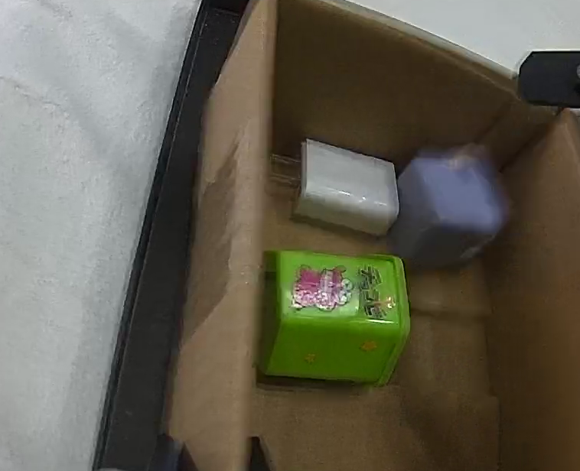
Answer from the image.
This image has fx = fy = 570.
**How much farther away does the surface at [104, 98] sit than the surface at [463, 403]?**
0.036 m

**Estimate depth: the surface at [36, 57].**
0.250 m

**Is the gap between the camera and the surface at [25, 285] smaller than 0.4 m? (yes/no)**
yes

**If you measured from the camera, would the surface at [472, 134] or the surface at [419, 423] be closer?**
the surface at [419, 423]

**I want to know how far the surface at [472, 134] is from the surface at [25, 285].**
0.192 m

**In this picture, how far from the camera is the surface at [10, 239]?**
0.200 m

